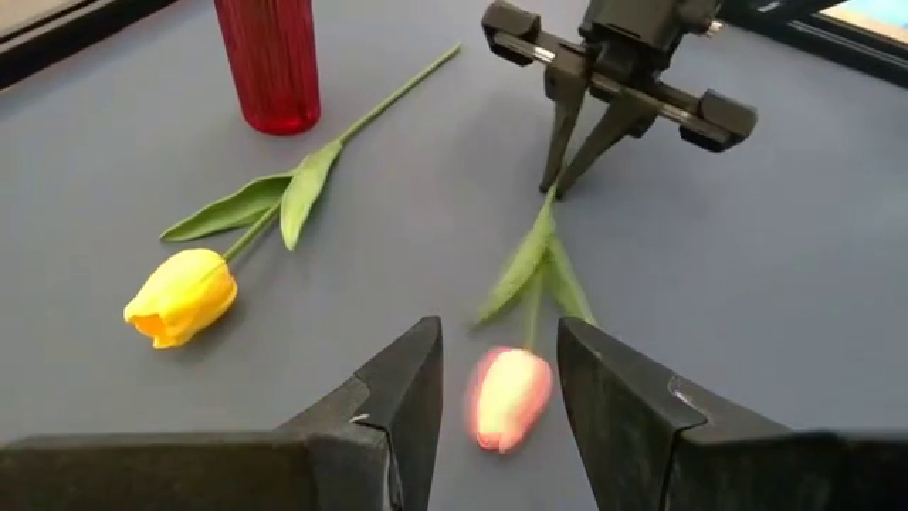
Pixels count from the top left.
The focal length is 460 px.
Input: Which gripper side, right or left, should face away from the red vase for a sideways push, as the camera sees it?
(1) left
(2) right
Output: 2
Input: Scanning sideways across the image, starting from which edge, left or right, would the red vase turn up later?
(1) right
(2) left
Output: 1
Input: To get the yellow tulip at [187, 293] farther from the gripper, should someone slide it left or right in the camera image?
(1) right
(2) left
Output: 2
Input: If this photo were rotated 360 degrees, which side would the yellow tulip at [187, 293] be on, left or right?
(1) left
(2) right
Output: 1
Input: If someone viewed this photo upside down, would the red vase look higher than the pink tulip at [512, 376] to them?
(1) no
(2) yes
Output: 1
